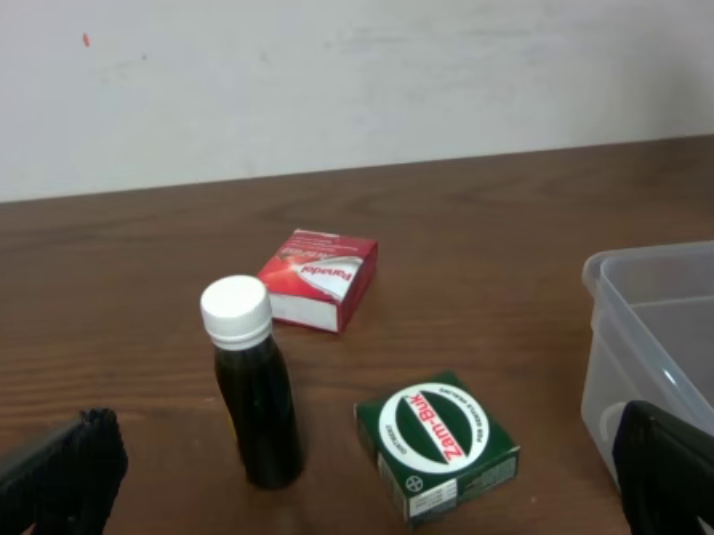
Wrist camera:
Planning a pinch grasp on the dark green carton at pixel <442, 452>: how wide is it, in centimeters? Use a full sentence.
To grasp the dark green carton at pixel <442, 452>, the gripper must open about 6.1 centimeters.
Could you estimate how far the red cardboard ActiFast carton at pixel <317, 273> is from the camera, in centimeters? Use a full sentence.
The camera sees the red cardboard ActiFast carton at pixel <317, 273> at a depth of 37.5 centimeters.
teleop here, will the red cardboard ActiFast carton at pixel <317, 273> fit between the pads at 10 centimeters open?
yep
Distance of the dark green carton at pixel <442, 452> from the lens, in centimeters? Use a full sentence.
From the viewpoint of this photo, the dark green carton at pixel <442, 452> is 25.0 centimeters away.
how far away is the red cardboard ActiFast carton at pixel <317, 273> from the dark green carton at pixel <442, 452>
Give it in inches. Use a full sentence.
The dark green carton at pixel <442, 452> and the red cardboard ActiFast carton at pixel <317, 273> sit about 6.5 inches from each other.
